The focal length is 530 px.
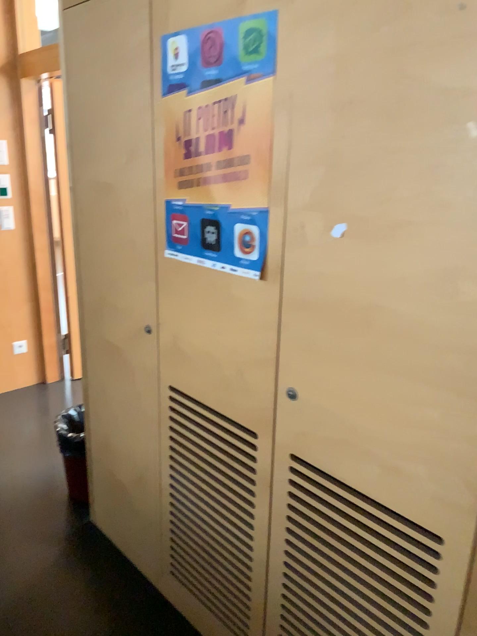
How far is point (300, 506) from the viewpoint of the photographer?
1360 millimetres

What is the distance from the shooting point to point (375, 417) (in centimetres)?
112

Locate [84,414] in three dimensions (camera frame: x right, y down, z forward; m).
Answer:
(-0.65, 0.44, 2.26)

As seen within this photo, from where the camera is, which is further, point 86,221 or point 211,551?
point 86,221

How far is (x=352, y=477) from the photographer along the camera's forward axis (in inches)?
47.4

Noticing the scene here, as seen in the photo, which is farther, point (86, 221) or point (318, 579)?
point (86, 221)

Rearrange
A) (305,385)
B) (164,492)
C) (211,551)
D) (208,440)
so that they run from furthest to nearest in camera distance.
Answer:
(164,492)
(211,551)
(208,440)
(305,385)

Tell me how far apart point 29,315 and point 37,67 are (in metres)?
1.58

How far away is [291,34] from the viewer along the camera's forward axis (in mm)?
1118

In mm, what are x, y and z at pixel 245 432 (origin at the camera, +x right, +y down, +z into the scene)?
(23, 336, 1468)

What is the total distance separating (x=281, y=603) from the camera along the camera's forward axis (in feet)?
4.91

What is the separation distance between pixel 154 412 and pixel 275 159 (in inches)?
39.3

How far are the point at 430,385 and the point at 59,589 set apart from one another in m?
1.70

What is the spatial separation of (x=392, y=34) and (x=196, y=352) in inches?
38.1

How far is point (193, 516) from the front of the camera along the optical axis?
177 cm

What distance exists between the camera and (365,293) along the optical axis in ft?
3.57

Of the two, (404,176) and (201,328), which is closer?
(404,176)

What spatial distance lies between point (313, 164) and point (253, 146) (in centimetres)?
19

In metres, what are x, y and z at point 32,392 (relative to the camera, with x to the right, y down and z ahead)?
(-1.41, 0.56, 3.64)

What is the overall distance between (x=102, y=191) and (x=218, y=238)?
0.63m

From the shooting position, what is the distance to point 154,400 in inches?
71.1

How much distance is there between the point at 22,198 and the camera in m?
3.45

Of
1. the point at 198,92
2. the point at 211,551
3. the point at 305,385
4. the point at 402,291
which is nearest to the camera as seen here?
the point at 402,291
